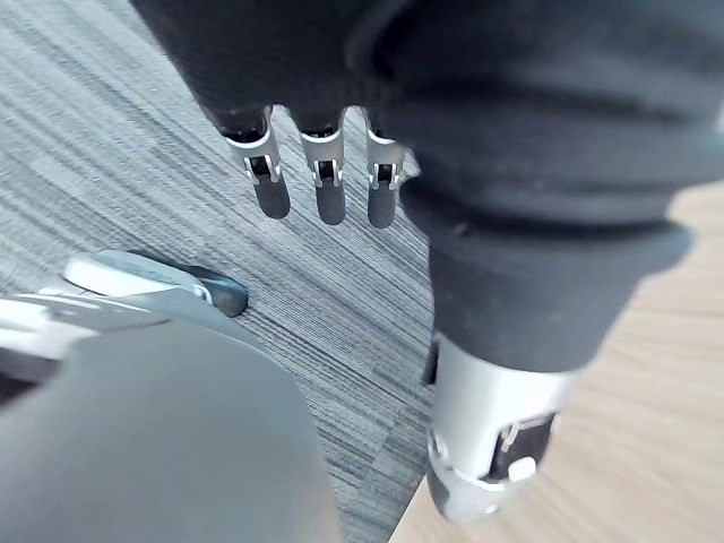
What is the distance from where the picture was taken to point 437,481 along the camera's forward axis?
10.0cm

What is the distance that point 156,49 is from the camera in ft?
1.730

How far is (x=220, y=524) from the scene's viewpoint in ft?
0.323

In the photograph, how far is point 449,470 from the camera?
0.094 metres

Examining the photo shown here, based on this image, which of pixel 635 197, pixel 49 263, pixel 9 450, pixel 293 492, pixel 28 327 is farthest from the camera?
pixel 49 263

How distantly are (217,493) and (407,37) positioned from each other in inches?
4.92

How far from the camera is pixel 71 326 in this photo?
0.153 metres

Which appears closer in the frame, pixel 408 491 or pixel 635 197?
pixel 635 197

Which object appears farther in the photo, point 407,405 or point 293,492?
point 407,405

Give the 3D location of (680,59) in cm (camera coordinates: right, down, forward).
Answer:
(3.0, -2.2, 3.4)

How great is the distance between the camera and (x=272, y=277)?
590mm

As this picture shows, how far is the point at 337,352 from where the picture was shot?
0.634 m

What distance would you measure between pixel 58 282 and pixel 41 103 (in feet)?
0.820

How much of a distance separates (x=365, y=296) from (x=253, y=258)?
0.692ft

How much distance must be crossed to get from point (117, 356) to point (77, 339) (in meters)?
0.013

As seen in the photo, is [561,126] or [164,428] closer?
[561,126]

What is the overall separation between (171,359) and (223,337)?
0.141ft

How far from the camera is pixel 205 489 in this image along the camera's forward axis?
104 millimetres

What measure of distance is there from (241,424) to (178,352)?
44 mm

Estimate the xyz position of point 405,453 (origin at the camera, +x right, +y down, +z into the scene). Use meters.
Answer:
(0.064, 0.341, 0.690)

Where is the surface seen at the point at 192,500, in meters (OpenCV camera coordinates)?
(-0.051, 0.062, 0.098)

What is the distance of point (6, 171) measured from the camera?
18.27 inches

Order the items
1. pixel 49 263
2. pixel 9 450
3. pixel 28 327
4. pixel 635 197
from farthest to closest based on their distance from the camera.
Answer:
1. pixel 49 263
2. pixel 28 327
3. pixel 9 450
4. pixel 635 197
